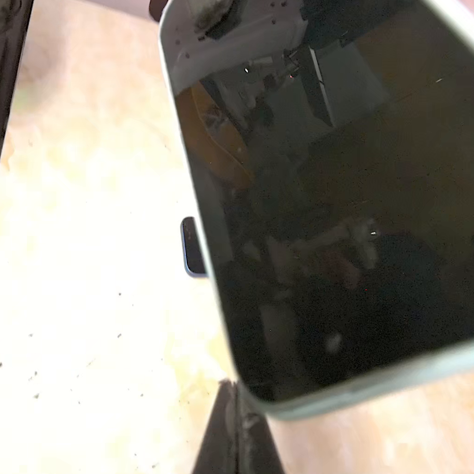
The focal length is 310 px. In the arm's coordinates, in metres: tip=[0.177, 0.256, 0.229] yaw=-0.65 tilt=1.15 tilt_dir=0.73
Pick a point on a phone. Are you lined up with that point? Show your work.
Phone: at (426, 229)
Spot straight below the gripper: (232, 395)
Error right in the picture: about 0.005 m
Error up in the picture: about 0.012 m
Picture right, in the arm's axes = (cos(yaw), sin(yaw)) = (cos(-0.65), sin(-0.65)) = (0.796, -0.605)
Picture up, in the arm's axes = (-sin(yaw), cos(yaw)) = (0.605, 0.796)
Move = error right * picture right + error up * picture up = 0.005 * (0.796, -0.605) + 0.012 * (0.605, 0.796) = (0.011, 0.007) m
New position = tip + move = (0.177, 0.256) + (0.011, 0.007) = (0.188, 0.263) m
Length of the move = sqrt(0.011^2 + 0.007^2) = 0.013 m
Lined up (within 0.02 m)? 0.013 < 0.02, so yes
